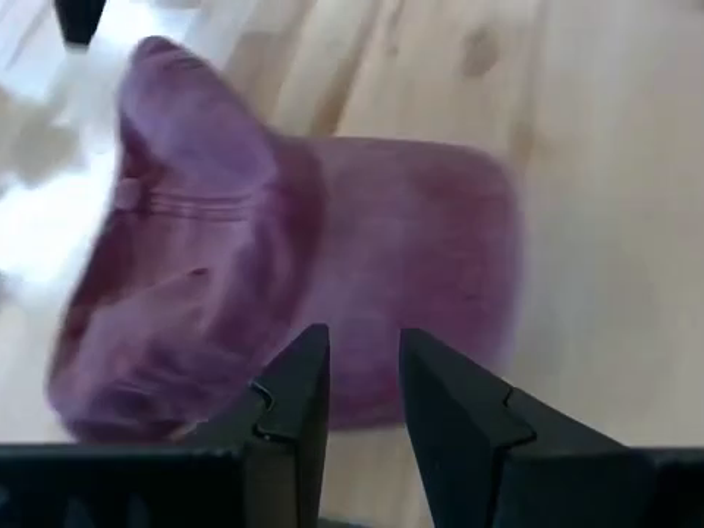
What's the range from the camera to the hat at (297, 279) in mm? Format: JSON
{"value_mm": 197}
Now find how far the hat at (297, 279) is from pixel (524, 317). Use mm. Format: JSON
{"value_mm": 103}
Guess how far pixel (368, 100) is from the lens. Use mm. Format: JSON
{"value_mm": 280}
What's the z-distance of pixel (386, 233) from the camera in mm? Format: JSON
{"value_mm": 200}
